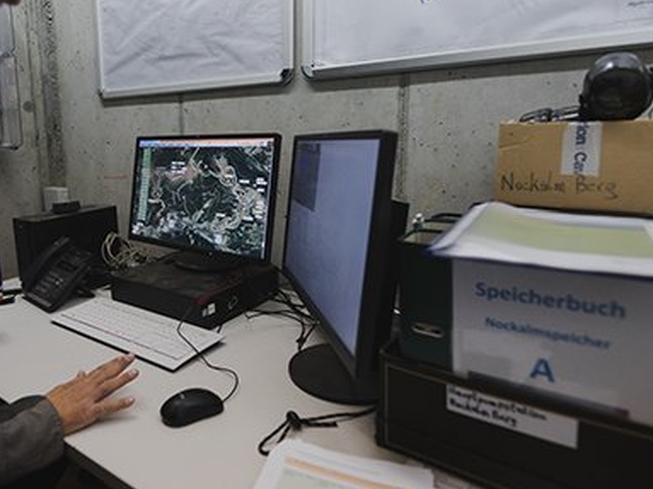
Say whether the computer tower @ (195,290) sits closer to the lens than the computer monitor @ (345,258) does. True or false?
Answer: false
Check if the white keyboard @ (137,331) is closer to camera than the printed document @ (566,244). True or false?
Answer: false
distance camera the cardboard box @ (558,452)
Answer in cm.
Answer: 72.7
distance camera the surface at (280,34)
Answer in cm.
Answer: 147.2
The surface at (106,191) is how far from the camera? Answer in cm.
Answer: 198.3
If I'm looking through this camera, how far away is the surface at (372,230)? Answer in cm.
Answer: 82.7
